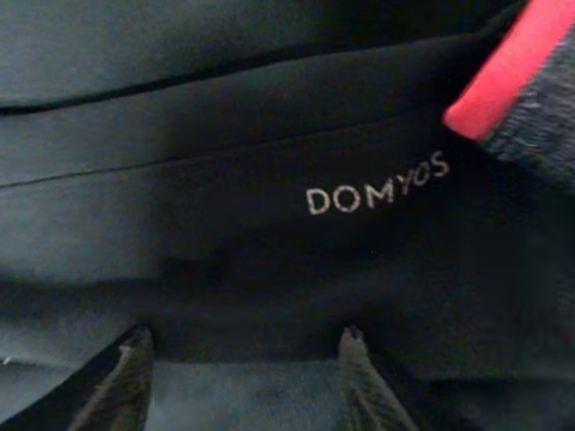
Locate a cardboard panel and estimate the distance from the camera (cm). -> This photo doesn't show any cardboard panel.
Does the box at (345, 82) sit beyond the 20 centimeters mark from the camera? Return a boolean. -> This photo doesn't show any box.
